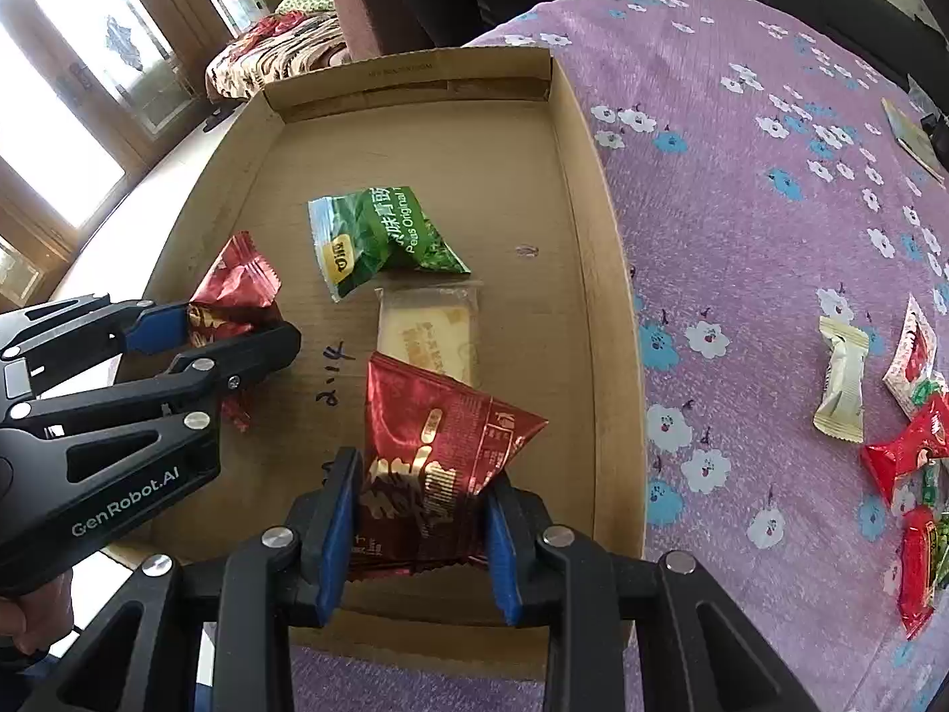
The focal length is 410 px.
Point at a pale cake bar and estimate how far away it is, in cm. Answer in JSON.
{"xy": [430, 327], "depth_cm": 15.6}
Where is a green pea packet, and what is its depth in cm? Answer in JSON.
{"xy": [387, 233], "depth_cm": 15.3}
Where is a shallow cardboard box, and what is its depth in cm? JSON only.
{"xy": [614, 327], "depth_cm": 13.4}
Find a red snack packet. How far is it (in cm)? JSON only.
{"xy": [236, 293], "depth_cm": 14.0}
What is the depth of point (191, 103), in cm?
220.0
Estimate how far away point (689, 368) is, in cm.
14.2
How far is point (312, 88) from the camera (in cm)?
23.6
